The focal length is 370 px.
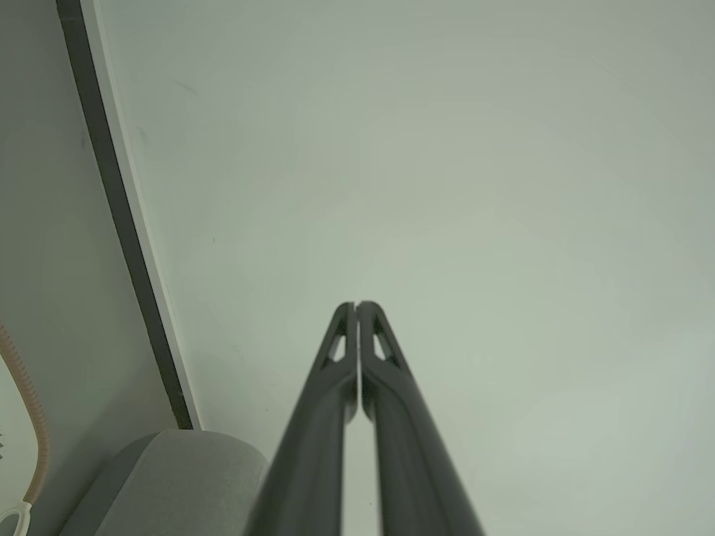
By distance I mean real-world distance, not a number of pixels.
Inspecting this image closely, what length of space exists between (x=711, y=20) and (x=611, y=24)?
15.8 centimetres

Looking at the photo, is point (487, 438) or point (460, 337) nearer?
point (460, 337)

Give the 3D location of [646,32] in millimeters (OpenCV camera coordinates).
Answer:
(450, -368, 563)

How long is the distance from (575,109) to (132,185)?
804 mm

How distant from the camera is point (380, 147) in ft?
2.147

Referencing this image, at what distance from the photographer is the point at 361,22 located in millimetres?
574

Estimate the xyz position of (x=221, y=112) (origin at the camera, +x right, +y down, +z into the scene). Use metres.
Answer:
(-0.236, -0.271, 0.633)

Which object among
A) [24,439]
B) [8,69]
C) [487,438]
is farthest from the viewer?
[487,438]

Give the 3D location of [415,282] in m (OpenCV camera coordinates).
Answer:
(0.122, 0.031, 0.767)

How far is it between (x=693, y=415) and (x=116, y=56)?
59.04 inches

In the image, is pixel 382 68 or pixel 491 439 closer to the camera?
pixel 382 68

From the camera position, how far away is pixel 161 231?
73.0 cm

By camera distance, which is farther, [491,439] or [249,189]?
[491,439]

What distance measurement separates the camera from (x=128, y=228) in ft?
2.356

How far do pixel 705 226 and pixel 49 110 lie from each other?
3.878 feet

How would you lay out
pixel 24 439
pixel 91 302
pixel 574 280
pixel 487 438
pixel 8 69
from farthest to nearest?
pixel 487 438 > pixel 574 280 > pixel 91 302 > pixel 8 69 > pixel 24 439

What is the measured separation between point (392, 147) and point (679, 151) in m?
0.506

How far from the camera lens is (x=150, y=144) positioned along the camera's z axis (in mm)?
658

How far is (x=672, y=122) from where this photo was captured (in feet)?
2.019

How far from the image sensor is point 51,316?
56.3 centimetres

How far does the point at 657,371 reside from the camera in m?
0.842

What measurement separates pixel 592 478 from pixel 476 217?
0.904 meters

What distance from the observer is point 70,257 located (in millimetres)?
606
